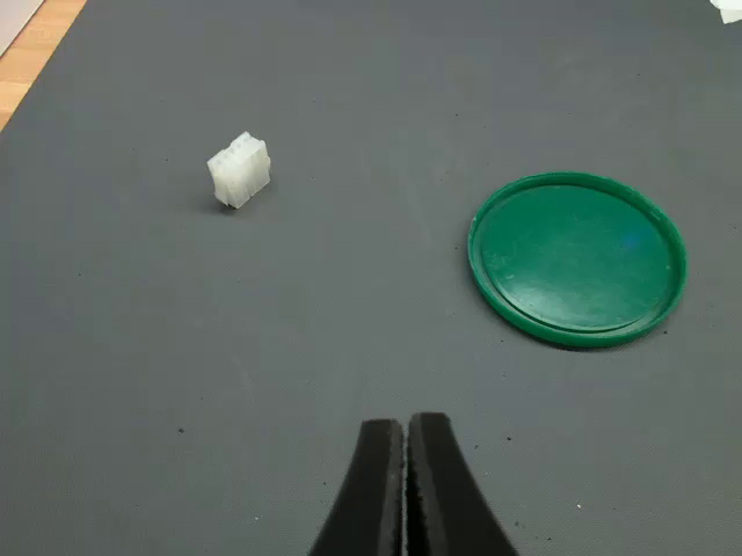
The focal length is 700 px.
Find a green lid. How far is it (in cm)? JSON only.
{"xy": [576, 256], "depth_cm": 29.1}
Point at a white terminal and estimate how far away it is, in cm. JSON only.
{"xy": [240, 169], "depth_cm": 31.6}
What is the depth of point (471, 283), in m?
0.292
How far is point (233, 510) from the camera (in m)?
0.241
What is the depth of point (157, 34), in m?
0.410
